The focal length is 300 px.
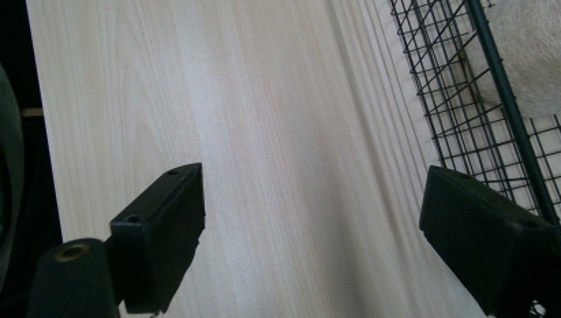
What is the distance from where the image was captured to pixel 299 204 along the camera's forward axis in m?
0.178

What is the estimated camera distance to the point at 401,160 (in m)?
0.172

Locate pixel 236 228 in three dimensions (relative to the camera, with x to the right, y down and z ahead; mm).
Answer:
(-26, 43, 182)

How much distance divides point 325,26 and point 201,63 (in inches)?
3.31

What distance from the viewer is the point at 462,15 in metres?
0.174

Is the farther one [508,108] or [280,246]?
[280,246]

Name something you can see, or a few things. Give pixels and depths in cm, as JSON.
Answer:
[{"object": "basket wall", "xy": [515, 116], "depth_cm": 9.1}]

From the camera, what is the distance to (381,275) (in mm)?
167

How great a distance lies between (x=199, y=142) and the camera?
0.191 m

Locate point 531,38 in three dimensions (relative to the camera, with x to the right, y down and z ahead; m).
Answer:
(0.103, -0.049, 0.120)

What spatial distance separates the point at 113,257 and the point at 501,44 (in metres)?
0.175

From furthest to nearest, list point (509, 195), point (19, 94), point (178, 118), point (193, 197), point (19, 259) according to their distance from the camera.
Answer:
1. point (19, 94)
2. point (19, 259)
3. point (178, 118)
4. point (509, 195)
5. point (193, 197)

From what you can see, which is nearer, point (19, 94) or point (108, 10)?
point (108, 10)

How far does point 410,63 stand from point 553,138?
0.088 metres

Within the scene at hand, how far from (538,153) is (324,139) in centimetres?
11.9

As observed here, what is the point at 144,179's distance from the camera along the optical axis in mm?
194

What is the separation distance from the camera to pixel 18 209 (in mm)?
288

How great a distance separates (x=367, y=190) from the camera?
0.173 metres
